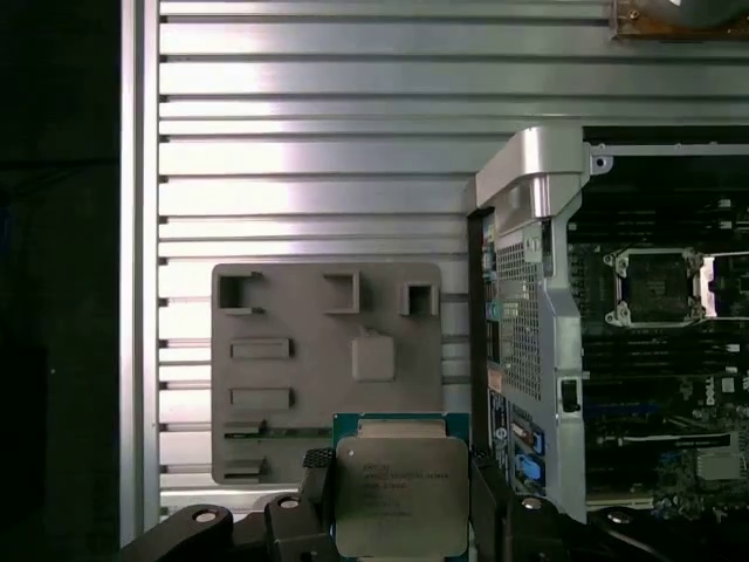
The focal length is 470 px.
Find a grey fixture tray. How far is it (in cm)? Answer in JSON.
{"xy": [294, 317], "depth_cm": 44.2}
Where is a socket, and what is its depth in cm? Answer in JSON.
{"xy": [655, 287], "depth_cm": 43.8}
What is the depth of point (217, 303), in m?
0.401
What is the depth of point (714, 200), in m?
0.438
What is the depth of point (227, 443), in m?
0.434
